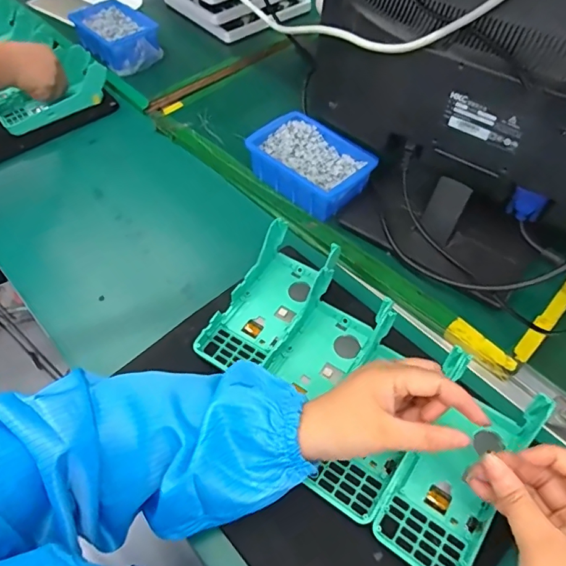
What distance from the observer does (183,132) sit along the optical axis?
2.195 feet

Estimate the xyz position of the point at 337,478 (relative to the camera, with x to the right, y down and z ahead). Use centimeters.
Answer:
(4.7, 16.8, 38.9)

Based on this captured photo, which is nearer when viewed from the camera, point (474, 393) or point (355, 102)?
point (474, 393)

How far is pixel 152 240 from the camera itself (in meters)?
0.840

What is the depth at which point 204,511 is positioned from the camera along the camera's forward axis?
0.343 metres

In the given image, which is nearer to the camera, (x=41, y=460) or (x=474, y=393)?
(x=41, y=460)

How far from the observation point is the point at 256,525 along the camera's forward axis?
37.0 cm

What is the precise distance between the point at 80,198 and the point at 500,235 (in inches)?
24.13

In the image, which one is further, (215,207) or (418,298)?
(215,207)

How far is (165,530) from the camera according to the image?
353mm

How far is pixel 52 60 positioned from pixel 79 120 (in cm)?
8.8

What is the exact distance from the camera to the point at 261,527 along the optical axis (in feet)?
1.211

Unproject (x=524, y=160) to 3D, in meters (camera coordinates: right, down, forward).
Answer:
(0.230, -0.116, 0.431)

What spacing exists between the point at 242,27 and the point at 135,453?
752mm

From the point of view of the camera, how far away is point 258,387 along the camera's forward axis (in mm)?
364

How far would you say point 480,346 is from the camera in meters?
0.453

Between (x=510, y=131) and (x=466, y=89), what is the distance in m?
0.057

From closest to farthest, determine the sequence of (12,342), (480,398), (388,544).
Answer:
1. (388,544)
2. (480,398)
3. (12,342)

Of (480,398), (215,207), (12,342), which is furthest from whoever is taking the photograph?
(12,342)

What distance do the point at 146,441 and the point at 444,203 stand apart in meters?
0.385

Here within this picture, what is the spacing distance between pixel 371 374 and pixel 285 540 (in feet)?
0.511

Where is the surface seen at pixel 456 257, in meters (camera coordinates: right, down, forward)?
(0.194, -0.028, 0.505)

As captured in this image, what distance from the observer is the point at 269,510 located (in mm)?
374
